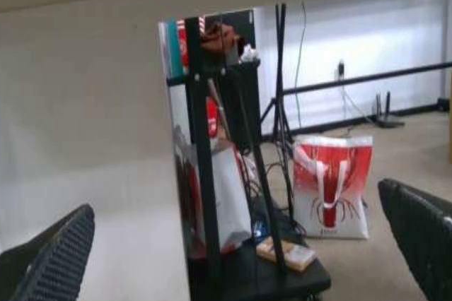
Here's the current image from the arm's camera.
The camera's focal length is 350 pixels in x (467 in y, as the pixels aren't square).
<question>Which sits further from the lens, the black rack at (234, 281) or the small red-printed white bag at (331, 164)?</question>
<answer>small red-printed white bag</answer>
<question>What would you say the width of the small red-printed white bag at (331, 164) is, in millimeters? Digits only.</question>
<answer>259</answer>
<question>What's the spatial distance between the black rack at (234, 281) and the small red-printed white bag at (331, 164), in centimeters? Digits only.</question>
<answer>54.4</answer>
